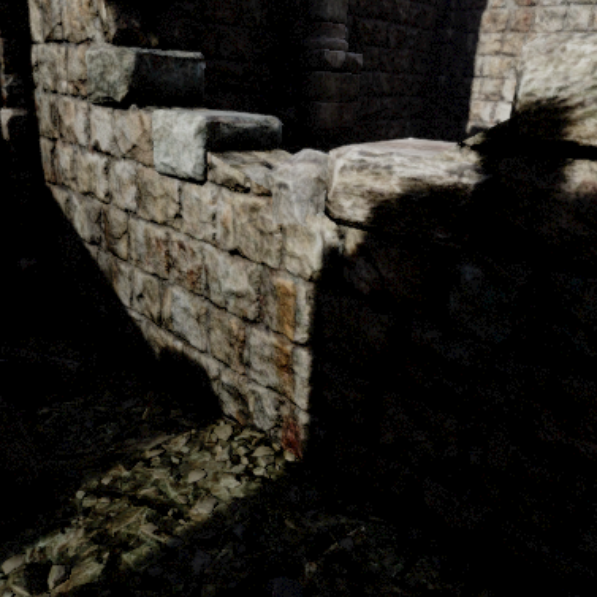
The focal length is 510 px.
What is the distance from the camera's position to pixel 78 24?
4.50 m

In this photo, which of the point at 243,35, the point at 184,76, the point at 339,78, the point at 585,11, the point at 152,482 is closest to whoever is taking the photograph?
the point at 152,482

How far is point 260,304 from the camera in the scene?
3647mm

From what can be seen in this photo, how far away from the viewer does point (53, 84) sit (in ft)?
16.7

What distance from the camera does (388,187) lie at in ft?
8.66

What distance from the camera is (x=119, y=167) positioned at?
14.9ft

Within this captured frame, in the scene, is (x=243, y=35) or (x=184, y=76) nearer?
(x=184, y=76)

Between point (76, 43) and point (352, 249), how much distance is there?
3523 mm

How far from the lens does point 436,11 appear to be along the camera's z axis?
1080 cm

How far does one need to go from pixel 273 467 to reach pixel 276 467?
2 centimetres

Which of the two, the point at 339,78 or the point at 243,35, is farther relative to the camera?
the point at 339,78

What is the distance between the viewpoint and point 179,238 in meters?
4.15

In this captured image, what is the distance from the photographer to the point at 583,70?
1.91 metres

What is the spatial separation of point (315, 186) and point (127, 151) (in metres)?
2.12

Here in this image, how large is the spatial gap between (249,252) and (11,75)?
3.69 m

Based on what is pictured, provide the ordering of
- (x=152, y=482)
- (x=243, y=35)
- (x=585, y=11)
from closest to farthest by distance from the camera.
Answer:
(x=152, y=482), (x=243, y=35), (x=585, y=11)

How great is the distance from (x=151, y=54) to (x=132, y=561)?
12.2ft

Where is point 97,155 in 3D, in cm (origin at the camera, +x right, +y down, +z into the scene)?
(-189, -135, 478)

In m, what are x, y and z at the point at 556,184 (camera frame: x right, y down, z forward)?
(1.12, -0.50, 2.13)

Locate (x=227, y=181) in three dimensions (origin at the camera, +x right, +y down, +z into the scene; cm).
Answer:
(-50, -84, 358)

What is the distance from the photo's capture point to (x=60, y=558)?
3.01 m

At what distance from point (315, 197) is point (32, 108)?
13.4 feet

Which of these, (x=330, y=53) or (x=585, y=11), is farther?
(x=585, y=11)
